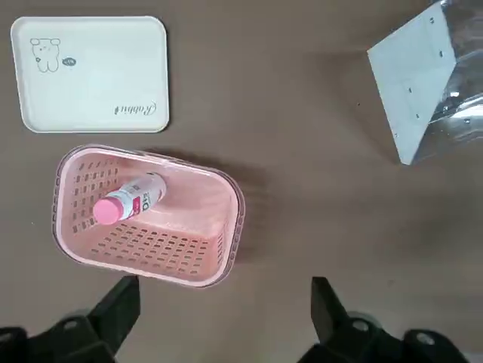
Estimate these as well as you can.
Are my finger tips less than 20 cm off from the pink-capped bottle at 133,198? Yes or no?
no
